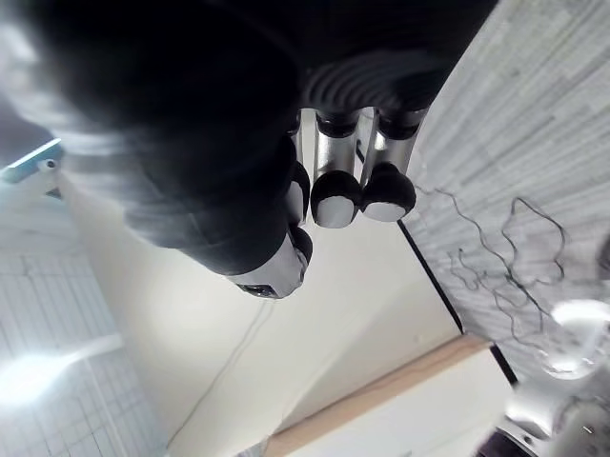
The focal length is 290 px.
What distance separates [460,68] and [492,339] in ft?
5.489

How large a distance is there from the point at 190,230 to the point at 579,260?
4.223 ft

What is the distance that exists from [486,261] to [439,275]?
27.89 inches

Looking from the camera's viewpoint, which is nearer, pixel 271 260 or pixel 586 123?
pixel 271 260

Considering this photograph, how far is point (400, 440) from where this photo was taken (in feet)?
6.781

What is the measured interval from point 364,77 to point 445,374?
254.8 centimetres

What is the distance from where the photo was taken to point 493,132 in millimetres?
1000

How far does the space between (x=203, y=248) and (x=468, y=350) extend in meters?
2.545

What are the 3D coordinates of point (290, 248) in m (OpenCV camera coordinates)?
(-0.002, 0.003, 0.094)

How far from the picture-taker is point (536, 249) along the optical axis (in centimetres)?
109.0

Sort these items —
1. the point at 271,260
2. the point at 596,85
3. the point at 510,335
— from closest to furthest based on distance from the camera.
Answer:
the point at 271,260
the point at 596,85
the point at 510,335

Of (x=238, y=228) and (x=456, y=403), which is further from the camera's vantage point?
(x=456, y=403)

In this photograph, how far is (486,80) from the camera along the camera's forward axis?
0.920 m

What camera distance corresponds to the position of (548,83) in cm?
73.9

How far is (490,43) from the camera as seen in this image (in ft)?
2.747

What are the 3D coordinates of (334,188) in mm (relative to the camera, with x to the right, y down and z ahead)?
(15, -21, 119)

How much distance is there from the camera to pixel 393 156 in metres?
0.124

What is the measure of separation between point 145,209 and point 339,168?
93 mm

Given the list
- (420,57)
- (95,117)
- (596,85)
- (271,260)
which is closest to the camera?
(95,117)

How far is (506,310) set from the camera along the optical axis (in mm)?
1515

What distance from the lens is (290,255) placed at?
98 millimetres

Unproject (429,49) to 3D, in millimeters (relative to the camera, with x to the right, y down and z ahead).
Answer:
(28, -40, 61)

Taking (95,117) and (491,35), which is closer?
(95,117)
